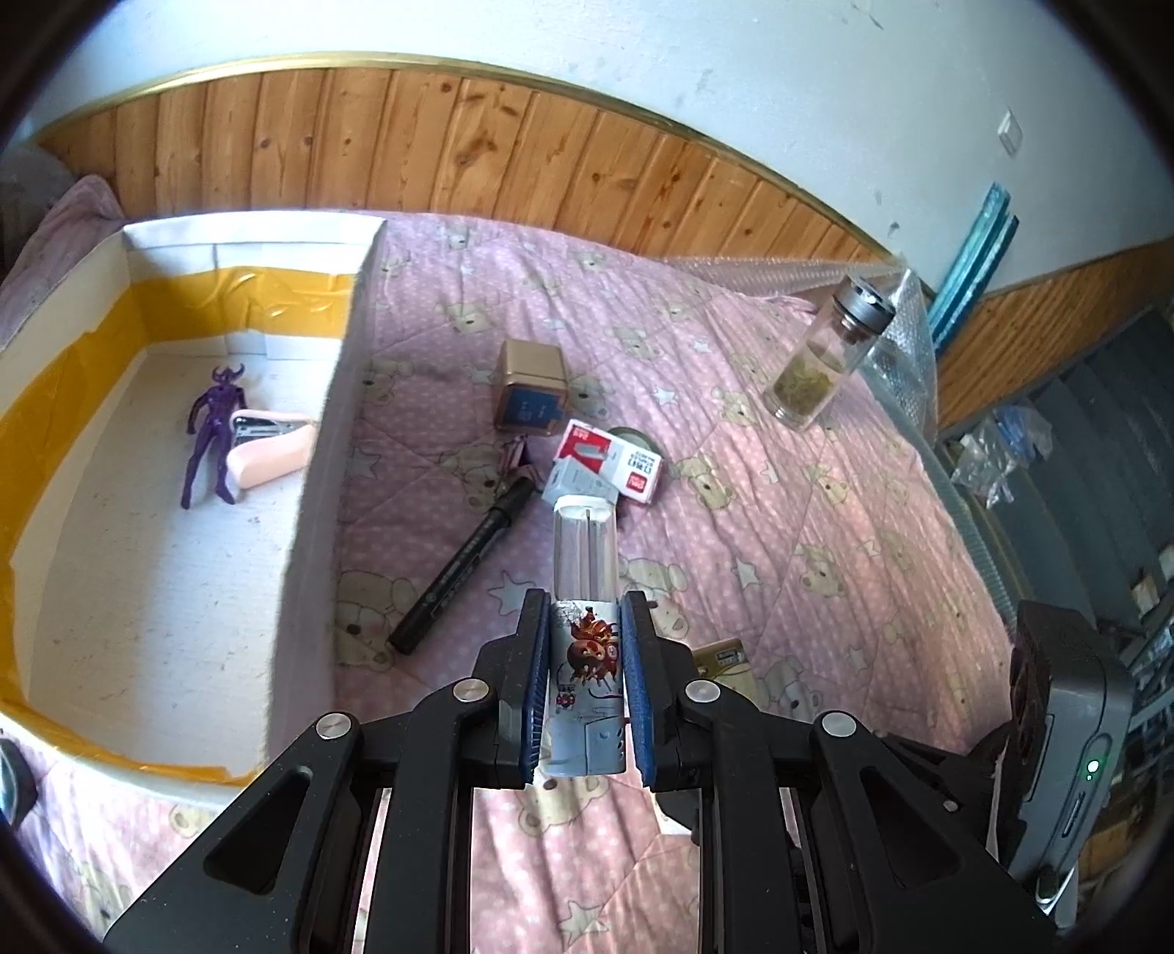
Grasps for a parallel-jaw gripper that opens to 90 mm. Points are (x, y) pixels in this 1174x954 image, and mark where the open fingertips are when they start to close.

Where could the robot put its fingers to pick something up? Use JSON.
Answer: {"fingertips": [[467, 377], [579, 404]]}

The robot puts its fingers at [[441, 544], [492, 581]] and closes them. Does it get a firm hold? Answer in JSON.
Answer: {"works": true}

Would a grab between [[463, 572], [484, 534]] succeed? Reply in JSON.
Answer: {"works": false, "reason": "too_narrow"}

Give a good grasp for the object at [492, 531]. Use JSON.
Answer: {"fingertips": [[453, 537], [494, 567]]}

